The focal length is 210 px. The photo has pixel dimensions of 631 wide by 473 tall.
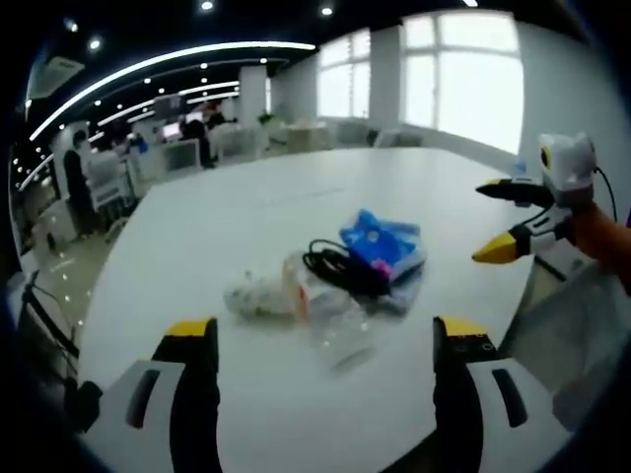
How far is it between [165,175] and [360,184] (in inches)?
85.25

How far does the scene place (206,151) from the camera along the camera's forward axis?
186.2cm

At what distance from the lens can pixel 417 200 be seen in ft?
1.91

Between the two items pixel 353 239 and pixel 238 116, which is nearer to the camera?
pixel 353 239

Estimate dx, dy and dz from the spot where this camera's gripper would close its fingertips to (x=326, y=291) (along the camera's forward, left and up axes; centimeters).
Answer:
(10.5, -0.6, -1.7)

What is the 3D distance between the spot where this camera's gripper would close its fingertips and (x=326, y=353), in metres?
0.12

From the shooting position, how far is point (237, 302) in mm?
225

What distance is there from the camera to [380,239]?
34.3cm

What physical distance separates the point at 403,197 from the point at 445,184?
0.30 m

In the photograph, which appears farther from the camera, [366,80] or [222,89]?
[222,89]

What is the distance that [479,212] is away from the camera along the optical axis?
1.737 feet

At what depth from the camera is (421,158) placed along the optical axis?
1.20 meters

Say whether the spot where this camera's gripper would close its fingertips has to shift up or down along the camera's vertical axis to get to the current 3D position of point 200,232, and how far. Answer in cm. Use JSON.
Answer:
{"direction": "up", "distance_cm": 4.7}

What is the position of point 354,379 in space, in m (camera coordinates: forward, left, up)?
(0.181, -0.033, -0.159)

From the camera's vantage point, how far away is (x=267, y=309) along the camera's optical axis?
232 millimetres

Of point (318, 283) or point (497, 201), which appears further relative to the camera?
point (497, 201)

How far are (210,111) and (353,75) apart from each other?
378.7 cm

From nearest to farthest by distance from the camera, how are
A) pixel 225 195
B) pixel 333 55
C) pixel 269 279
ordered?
1. pixel 269 279
2. pixel 225 195
3. pixel 333 55

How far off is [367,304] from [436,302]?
10.7 cm

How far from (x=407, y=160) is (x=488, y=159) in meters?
1.51

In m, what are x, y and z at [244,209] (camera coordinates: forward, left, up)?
(0.529, 0.213, 0.057)

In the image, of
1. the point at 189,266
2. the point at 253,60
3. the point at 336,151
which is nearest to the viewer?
the point at 189,266

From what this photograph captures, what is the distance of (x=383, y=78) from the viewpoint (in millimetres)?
2469

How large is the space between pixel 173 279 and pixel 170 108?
10.516 ft

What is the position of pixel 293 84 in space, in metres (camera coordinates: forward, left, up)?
(4.584, 0.819, 3.932)

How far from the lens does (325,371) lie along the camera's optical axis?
19.0 cm

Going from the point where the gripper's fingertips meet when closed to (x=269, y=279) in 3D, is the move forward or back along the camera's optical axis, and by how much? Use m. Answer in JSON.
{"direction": "forward", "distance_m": 0.104}
